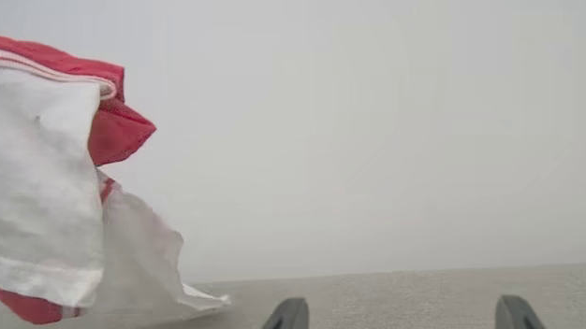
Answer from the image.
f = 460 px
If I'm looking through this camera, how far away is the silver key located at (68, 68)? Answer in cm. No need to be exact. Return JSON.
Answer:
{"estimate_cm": null}
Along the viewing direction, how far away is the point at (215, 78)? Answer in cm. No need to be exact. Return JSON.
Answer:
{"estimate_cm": 55}
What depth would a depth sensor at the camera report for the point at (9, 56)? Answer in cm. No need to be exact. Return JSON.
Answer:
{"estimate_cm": 26}
